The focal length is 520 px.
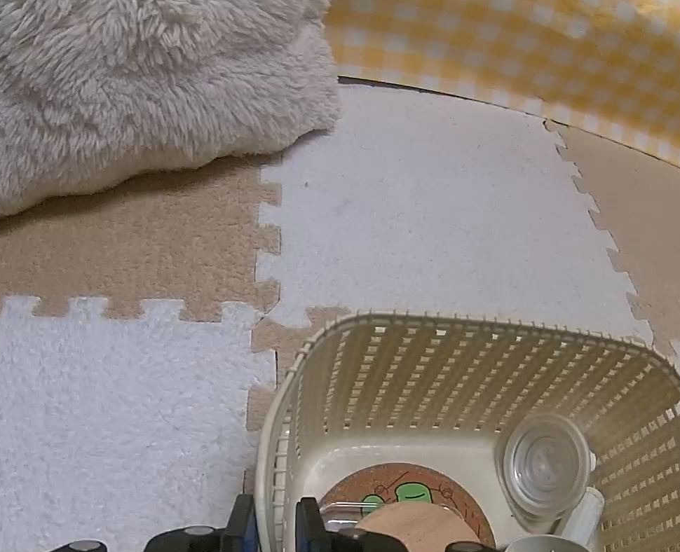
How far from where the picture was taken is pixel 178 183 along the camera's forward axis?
0.359m

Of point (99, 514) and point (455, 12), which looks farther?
point (455, 12)

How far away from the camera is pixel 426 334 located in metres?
0.203

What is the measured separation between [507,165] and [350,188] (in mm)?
159

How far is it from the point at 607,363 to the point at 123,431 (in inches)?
9.29

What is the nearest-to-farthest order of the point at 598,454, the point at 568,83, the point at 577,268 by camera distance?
the point at 598,454 → the point at 577,268 → the point at 568,83

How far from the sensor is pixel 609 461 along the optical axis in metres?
0.241

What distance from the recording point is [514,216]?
0.401 m

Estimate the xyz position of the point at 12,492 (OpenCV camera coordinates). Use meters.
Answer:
(-0.160, 0.099, 0.203)

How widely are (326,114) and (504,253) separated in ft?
0.568

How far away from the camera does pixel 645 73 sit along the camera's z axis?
17.94 inches

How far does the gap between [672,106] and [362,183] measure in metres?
0.403

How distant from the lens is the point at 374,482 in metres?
0.234

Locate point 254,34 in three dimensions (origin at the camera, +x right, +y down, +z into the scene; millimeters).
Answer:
(-49, -156, 306)

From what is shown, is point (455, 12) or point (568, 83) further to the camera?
point (568, 83)

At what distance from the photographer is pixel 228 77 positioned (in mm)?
313

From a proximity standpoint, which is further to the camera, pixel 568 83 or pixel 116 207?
pixel 568 83

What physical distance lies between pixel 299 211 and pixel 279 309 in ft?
0.282

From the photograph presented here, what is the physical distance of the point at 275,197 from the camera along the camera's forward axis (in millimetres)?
365

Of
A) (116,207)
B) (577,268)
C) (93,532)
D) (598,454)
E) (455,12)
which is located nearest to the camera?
(93,532)

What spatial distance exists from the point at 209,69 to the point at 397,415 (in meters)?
0.229

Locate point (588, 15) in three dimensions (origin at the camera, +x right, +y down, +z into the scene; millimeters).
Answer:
(233, -255, 407)

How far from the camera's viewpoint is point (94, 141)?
28.5cm
